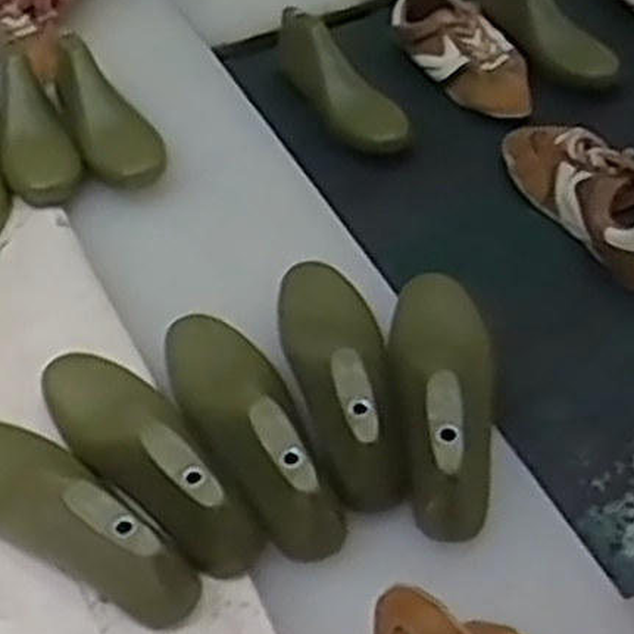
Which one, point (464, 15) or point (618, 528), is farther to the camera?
point (464, 15)

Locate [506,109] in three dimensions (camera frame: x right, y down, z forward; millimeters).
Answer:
(217, -237, 1223)

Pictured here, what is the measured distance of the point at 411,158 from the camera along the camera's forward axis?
1153 millimetres

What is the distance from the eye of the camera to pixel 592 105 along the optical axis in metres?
1.269

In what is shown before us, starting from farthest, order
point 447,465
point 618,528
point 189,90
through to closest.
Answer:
1. point 189,90
2. point 618,528
3. point 447,465

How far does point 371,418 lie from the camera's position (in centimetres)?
74.0

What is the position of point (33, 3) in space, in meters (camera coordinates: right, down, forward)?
(-0.334, -0.368, 1.251)

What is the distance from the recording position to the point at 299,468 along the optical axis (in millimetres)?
717

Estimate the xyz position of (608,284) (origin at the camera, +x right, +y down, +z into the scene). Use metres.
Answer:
(0.278, -0.031, 1.018)

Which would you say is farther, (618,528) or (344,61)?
(344,61)

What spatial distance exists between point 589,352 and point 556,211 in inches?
7.36

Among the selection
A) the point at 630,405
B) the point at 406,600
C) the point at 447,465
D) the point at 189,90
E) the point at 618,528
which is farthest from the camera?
the point at 189,90

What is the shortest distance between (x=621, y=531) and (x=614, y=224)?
1.083ft

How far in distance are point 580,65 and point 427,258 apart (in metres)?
0.399

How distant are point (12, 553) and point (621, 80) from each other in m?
0.881

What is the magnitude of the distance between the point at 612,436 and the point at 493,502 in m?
0.168

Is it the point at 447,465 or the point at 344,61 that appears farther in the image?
the point at 344,61

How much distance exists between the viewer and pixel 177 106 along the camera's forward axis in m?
1.156

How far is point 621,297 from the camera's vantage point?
100.6 cm

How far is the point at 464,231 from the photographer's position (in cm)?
106.8

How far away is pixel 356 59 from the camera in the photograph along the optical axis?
1.279m

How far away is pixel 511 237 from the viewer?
1.065 m

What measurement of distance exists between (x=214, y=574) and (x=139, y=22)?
81.6 centimetres
